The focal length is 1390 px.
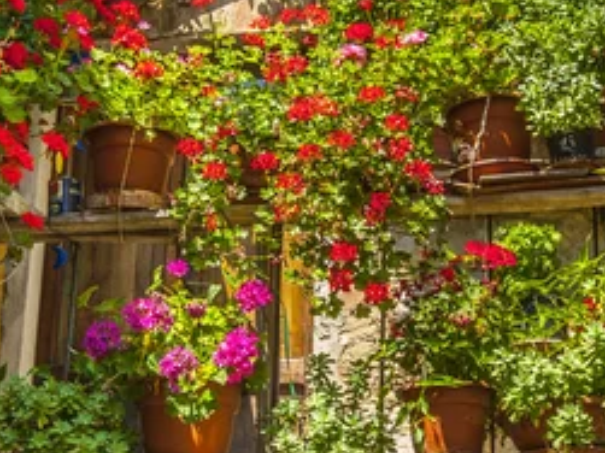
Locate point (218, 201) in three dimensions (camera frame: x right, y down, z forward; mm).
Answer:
(-360, -110, 6011)

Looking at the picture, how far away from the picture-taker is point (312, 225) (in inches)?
231

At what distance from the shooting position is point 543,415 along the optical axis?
5.29 meters

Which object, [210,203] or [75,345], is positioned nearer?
[210,203]

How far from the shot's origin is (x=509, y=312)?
5.78 meters

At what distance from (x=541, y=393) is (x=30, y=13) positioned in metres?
2.54

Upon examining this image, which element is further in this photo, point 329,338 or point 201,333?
point 329,338

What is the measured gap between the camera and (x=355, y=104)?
6.01m

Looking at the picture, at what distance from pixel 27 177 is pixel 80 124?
1141 millimetres

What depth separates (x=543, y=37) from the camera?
6.60 meters

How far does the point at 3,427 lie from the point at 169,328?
72cm

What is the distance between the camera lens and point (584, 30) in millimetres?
6590

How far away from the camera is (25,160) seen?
508 centimetres

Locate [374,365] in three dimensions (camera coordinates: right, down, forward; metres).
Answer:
(0.33, 0.63, 6.34)

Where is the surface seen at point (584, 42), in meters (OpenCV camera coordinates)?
(1.35, -0.88, 6.56)

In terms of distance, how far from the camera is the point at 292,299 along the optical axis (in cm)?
739

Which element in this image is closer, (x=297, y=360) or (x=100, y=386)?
(x=100, y=386)

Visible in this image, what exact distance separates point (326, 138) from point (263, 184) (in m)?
0.42

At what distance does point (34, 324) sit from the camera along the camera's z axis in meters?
7.35

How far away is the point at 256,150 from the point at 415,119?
2.39 ft

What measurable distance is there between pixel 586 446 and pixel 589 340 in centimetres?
40
